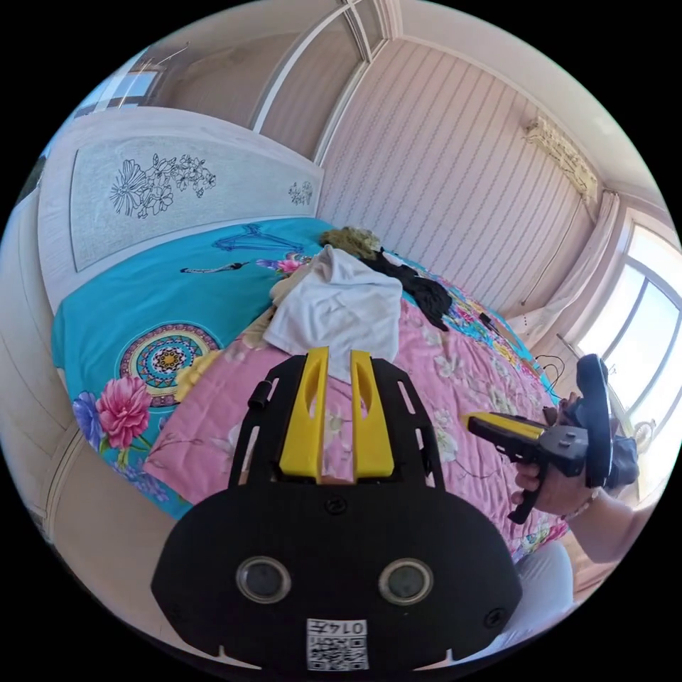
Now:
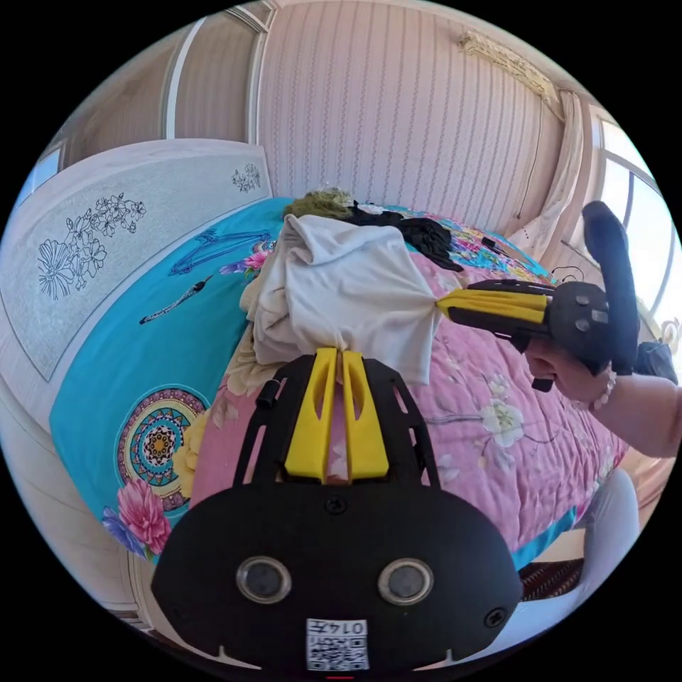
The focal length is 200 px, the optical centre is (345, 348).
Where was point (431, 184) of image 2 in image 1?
[453, 254]
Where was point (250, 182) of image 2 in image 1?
[302, 198]
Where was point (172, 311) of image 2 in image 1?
[210, 274]
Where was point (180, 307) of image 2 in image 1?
[218, 275]
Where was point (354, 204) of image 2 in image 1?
[380, 250]
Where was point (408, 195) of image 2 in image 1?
[430, 258]
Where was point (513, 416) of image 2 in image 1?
[449, 442]
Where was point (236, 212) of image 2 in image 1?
[281, 219]
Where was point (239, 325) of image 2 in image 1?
[262, 306]
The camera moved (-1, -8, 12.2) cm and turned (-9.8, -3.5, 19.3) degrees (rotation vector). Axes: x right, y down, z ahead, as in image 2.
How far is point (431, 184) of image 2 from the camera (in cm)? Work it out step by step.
Match in image 1: (453, 254)
Lens distortion: too large to triangulate
Estimated depth ~ 146.9 cm
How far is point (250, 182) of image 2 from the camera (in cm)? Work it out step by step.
Match in image 1: (302, 198)
Lens distortion: too large to triangulate
Estimated depth ~ 112.8 cm
